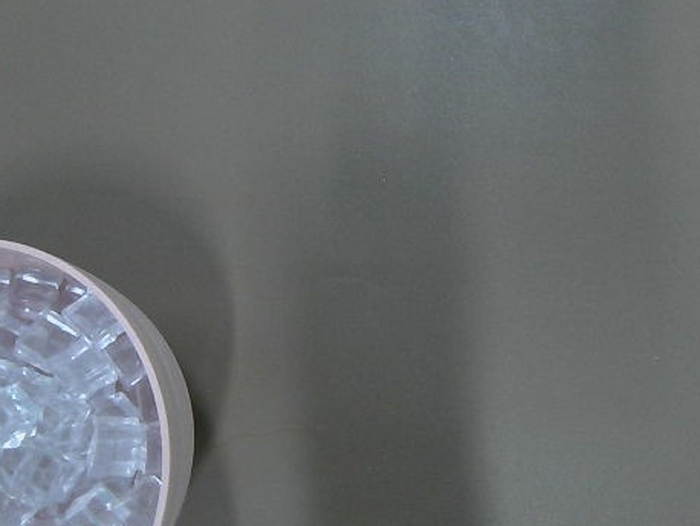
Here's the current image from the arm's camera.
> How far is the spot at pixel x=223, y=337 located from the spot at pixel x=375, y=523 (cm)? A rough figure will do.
13 centimeters
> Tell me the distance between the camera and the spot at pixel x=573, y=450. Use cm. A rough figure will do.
37 centimeters
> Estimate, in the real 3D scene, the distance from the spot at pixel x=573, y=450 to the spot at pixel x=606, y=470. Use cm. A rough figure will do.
2 centimeters
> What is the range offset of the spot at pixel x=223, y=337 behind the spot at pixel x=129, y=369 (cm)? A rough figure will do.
6 centimeters
